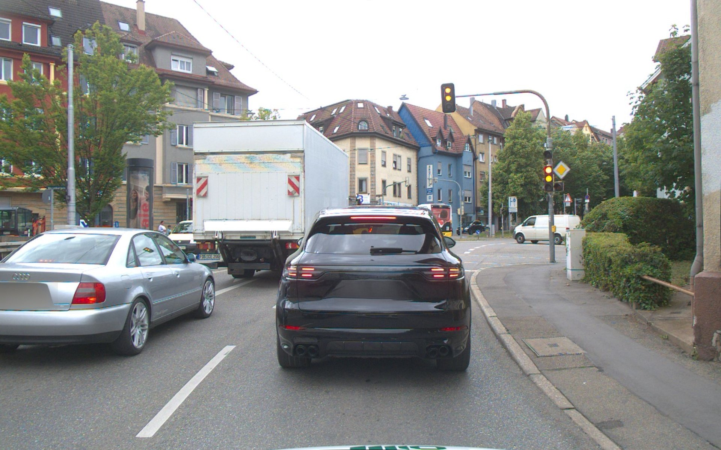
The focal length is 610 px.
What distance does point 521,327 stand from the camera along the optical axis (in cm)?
812

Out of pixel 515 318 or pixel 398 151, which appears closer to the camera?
pixel 515 318

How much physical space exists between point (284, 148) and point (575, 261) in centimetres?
666

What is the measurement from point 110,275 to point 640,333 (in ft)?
20.2

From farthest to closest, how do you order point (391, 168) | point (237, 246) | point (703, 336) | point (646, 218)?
point (391, 168)
point (646, 218)
point (237, 246)
point (703, 336)

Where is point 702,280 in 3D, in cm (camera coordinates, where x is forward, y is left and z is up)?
(630, -349, -59)

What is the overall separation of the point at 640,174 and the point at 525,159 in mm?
47808

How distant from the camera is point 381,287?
5.60 metres

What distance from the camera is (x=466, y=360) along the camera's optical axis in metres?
5.95

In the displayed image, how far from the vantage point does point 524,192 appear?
63829mm

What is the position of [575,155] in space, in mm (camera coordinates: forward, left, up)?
(77162, -26562, 8033)

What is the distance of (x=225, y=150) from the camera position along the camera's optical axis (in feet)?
43.9

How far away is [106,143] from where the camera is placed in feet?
93.5

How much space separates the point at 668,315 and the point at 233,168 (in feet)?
29.6

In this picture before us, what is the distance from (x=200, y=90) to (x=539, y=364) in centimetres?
5268

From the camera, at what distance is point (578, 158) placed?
2692 inches

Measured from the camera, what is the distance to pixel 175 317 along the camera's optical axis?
7923 millimetres

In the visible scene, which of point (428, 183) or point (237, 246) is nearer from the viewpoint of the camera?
point (237, 246)

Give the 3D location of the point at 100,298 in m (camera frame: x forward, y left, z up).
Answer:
(6.14, 2.69, -0.75)

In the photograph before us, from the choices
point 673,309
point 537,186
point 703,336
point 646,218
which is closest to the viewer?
point 703,336

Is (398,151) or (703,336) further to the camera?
(398,151)

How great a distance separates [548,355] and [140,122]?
82.9 feet

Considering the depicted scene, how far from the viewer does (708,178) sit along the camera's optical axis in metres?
6.22
